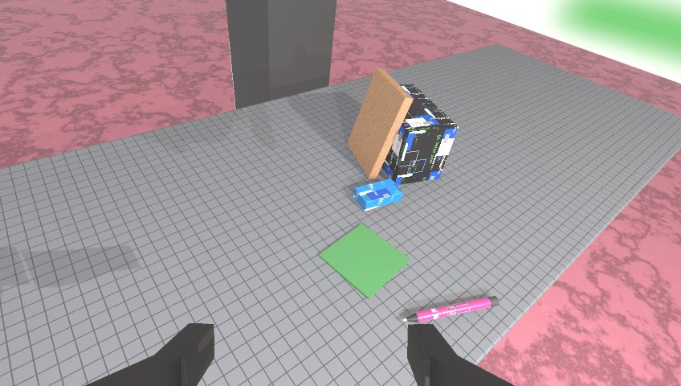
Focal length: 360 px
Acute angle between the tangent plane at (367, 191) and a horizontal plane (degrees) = 0
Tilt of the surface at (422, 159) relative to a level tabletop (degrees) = 90
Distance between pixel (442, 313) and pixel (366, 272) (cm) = 9.0
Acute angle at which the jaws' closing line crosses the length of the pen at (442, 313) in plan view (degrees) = 15
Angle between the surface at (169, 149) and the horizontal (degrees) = 0
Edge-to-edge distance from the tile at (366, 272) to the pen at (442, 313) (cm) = 4.0
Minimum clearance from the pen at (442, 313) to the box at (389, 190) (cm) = 15.5
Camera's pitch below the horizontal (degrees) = 41
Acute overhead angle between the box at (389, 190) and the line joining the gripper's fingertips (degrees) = 27
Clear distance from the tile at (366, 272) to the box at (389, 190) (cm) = 2.6
